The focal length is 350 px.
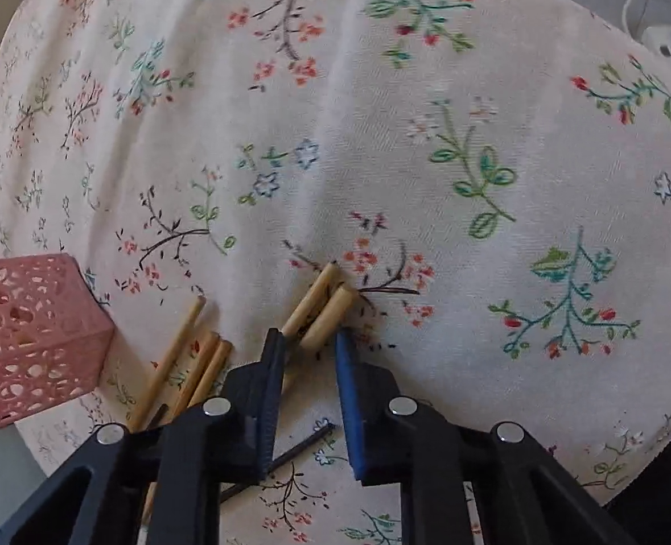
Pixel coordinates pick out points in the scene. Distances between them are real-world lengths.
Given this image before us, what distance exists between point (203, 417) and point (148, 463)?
0.018 meters

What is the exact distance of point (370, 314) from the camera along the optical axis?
0.395ft

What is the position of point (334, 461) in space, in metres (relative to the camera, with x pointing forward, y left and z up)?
(0.134, -0.001, -0.080)

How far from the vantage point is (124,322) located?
164 millimetres

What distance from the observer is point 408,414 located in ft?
0.259

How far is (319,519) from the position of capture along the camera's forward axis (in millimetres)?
142

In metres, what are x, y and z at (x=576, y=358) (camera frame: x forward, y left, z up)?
(0.097, -0.083, -0.030)

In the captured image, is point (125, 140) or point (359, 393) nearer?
point (359, 393)

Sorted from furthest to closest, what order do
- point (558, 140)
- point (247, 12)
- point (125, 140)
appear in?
point (125, 140) > point (247, 12) > point (558, 140)

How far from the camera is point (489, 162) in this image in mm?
99

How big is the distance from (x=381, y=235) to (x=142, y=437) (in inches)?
3.63

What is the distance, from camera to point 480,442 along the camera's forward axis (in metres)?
0.073

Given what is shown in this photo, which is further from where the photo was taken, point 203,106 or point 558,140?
point 203,106

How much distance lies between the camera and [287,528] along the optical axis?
0.151 meters

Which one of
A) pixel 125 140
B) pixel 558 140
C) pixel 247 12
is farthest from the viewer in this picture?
pixel 125 140

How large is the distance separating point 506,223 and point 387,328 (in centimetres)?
5.3

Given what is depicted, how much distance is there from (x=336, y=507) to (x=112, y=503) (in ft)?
0.390

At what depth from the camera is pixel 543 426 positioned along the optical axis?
10.3cm

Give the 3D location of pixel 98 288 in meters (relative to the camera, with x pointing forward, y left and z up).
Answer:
(0.169, 0.135, -0.011)

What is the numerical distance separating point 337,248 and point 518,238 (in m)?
0.061

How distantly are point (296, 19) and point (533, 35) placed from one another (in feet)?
0.290

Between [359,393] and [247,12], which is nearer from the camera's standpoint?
[359,393]

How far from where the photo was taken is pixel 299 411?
0.136 m
